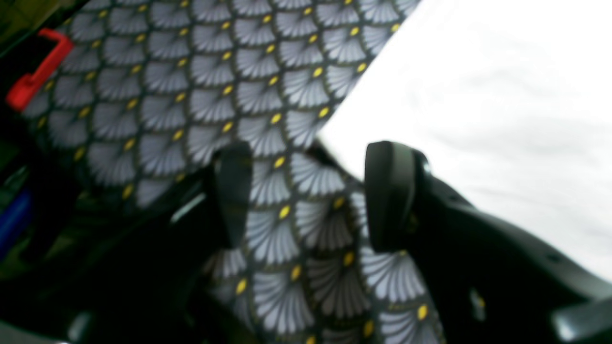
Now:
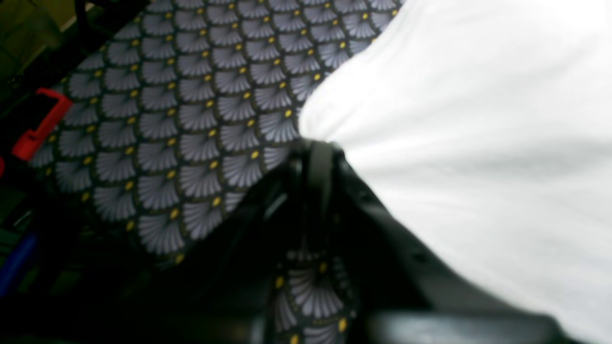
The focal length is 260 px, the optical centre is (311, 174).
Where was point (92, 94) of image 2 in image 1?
[94, 37]
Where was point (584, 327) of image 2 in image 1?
out of view
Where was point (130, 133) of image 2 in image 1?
[134, 84]
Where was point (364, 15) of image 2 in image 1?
out of view
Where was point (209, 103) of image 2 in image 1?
[226, 55]
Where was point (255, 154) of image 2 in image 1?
[276, 117]
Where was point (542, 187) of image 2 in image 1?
out of view
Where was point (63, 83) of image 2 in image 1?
[66, 24]
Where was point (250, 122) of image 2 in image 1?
[273, 80]
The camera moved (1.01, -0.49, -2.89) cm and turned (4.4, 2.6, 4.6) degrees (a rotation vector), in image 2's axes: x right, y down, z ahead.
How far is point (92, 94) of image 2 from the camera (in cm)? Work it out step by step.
Same point in image 1: (94, 37)
Lens distortion: small
Corrected for the turn = (94, 37) rotated by (-4.4, -2.6, -4.6) degrees = (72, 75)
Disparity in x = 72 - 92 = -20 px
Pixels from centre = 72 - 311 = -239 px
Depth = (focal length · move right - pixels from centre · move ahead) / disparity = (260 · 1.01 - (-239) · (-2.89)) / (-20) = (262.6 - 690.71) / (-20) = -428.11 / (-20) = 21.4 cm
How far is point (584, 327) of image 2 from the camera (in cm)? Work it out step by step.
Same point in image 1: out of view, so can't triangulate
Depth ≈ 12.9 cm
